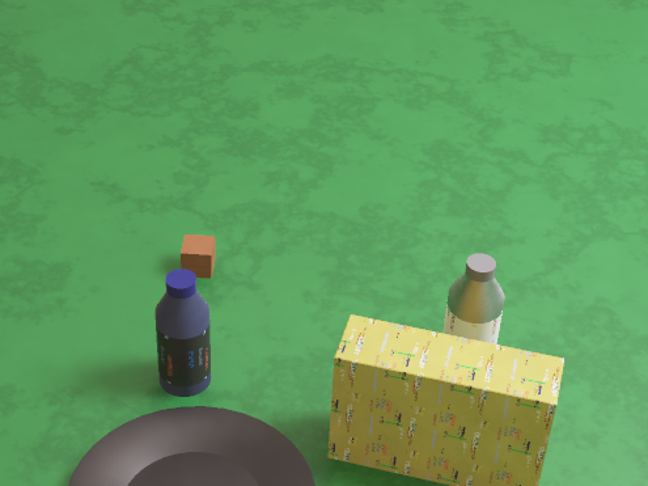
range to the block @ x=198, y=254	1.43 metres
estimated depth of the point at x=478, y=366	1.16 metres
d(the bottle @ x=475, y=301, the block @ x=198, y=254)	0.34 metres
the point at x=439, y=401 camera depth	1.16 metres
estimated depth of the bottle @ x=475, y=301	1.28 metres
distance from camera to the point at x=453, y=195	1.60 metres
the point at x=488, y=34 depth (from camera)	1.92 metres
